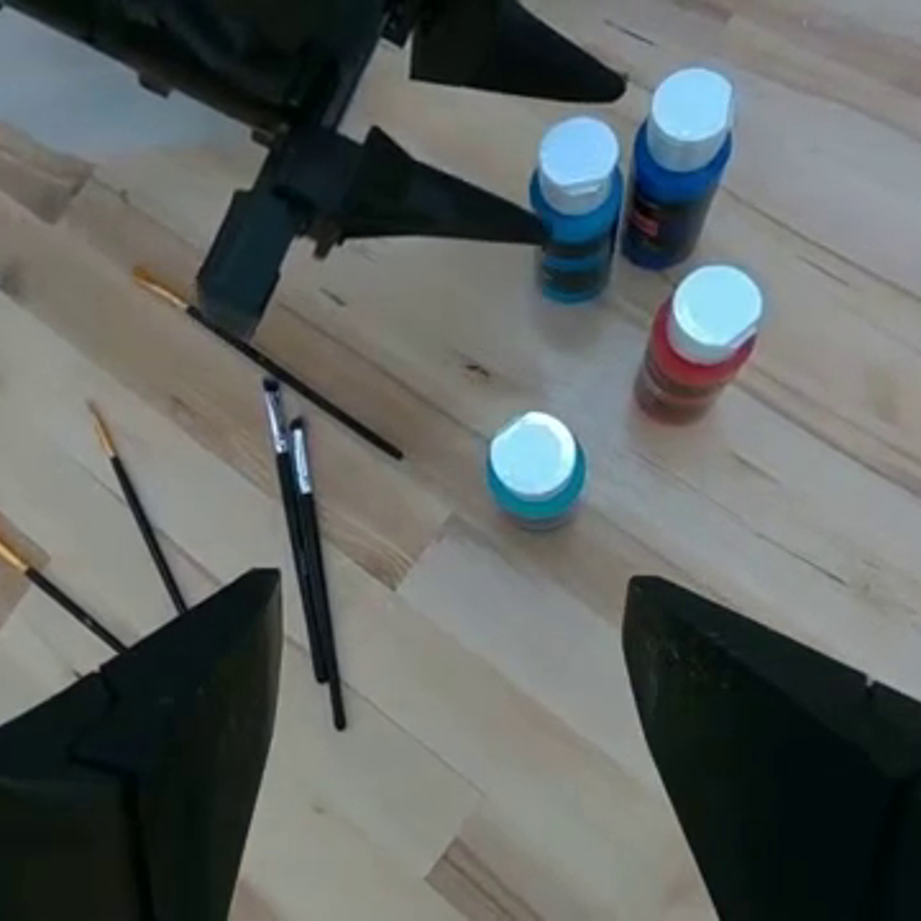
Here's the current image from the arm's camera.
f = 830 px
- Should the hand be moved left or right to match up with the red bottle at (704, 323)? Answer in a sentence.
- For the red bottle at (704, 323), it's right.
- The blue bottle at (574, 190) — how much sideways and how much up or down to line up? No need to be exact. Answer in a sentence.
- Shift it 54 mm right and 44 mm up.
- In the direction the gripper is pointing, how far off is the red bottle at (704, 323)? No need to be exact. Tell me briefly.
- The red bottle at (704, 323): 163 mm.
- wrist cam: the red bottle at (704, 323) above or below the jaws' center line, how far
No need to be exact. Tell me briefly.
- Roughly 6 mm up.
